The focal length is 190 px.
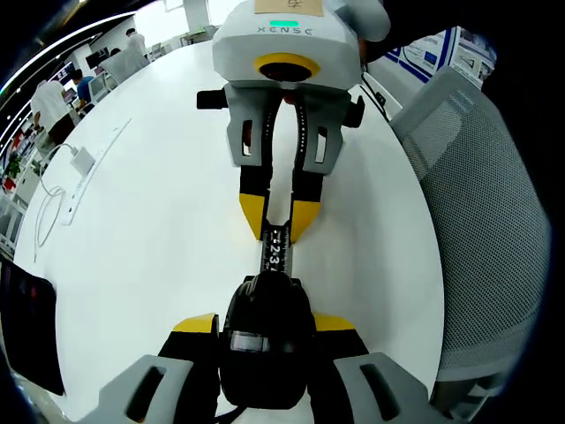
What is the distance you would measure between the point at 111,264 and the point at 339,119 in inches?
10.89

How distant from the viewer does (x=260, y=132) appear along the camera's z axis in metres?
0.122

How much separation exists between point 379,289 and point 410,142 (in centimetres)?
29.3

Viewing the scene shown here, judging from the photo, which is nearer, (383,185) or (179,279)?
(179,279)

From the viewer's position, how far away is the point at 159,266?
166mm

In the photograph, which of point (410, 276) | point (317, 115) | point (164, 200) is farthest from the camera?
point (164, 200)

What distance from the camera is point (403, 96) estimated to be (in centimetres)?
34.9

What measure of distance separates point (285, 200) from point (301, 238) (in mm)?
44

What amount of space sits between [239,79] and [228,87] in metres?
0.025

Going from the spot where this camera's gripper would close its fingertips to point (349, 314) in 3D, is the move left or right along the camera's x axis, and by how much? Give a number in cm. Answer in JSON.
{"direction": "right", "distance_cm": 6.8}

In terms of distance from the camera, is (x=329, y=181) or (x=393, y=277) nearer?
(x=393, y=277)

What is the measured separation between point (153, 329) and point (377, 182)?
30.5cm

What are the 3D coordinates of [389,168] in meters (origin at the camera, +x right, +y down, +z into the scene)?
(0.170, -0.078, 0.218)

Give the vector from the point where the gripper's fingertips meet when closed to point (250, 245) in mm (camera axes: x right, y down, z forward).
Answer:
(-22, -38, 59)

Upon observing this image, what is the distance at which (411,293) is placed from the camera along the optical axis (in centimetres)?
14.7

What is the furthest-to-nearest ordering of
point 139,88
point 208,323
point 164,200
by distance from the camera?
1. point 139,88
2. point 164,200
3. point 208,323

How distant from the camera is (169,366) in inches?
1.91

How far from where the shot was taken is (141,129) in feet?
0.927

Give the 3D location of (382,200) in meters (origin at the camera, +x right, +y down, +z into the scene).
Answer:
(0.135, -0.027, 0.195)

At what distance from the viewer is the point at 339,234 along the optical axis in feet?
0.583

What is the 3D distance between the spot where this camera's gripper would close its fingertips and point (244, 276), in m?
0.054

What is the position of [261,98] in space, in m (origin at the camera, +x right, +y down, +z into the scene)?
(-0.006, -0.087, 0.109)

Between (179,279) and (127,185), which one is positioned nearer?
(179,279)

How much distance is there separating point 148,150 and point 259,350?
1.047 ft

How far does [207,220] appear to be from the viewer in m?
0.187

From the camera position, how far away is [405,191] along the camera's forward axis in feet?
0.662

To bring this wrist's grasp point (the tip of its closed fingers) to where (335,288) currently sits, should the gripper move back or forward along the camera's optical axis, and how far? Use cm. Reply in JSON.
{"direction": "forward", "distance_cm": 4.0}
